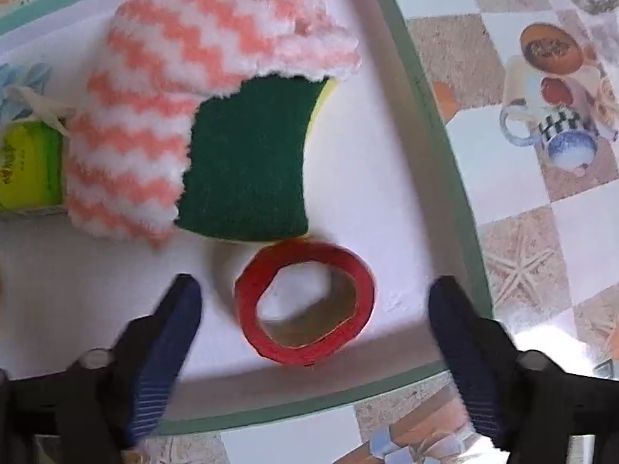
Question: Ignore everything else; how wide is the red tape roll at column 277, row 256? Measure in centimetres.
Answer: I'd say 5.8 centimetres.

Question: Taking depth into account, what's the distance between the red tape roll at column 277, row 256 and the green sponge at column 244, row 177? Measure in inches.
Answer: Just about 1.4 inches.

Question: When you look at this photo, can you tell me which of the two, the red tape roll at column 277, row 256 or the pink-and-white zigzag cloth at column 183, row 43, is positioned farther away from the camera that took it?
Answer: Farther: the red tape roll

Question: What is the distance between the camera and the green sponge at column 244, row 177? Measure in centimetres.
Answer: Around 15.4 centimetres.

